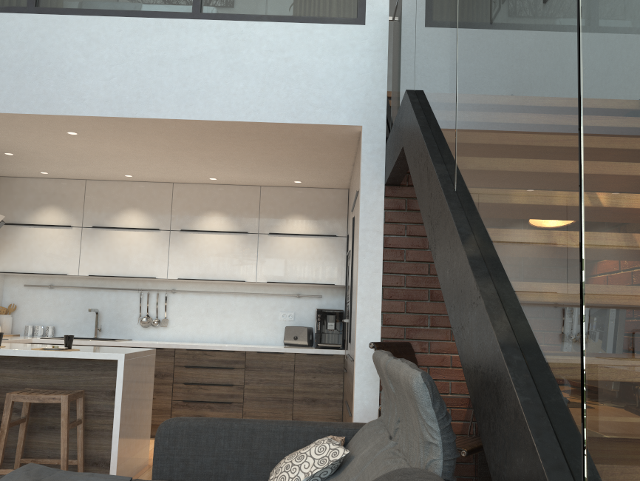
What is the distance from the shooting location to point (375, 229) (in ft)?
14.0

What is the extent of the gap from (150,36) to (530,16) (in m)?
3.53

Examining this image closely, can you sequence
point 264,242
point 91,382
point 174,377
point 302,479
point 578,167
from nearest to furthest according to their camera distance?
point 578,167, point 302,479, point 91,382, point 174,377, point 264,242

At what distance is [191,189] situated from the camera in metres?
6.43

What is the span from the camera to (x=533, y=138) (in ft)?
4.49

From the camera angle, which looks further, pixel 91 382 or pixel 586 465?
pixel 91 382

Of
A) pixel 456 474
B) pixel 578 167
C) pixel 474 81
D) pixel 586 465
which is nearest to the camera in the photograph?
pixel 586 465

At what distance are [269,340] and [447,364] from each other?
2743 millimetres

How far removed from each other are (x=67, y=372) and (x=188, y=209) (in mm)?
2377

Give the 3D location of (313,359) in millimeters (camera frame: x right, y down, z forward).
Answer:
(-57, 1079, 5958)

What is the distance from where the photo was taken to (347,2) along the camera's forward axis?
451cm

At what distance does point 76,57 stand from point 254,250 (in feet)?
8.37

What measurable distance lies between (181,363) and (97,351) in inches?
68.5

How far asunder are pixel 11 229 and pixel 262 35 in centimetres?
350

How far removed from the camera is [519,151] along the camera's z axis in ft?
4.79

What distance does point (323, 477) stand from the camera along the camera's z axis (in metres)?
2.49

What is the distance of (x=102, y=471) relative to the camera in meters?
4.30

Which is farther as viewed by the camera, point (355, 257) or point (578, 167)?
point (355, 257)

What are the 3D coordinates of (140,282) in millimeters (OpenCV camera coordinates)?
(-1822, 423, 6632)

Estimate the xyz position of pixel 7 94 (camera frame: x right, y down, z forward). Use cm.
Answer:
(-210, -98, 439)

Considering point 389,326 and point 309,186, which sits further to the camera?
point 309,186

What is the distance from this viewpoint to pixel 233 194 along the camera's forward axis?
6.42m

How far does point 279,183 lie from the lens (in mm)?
6276
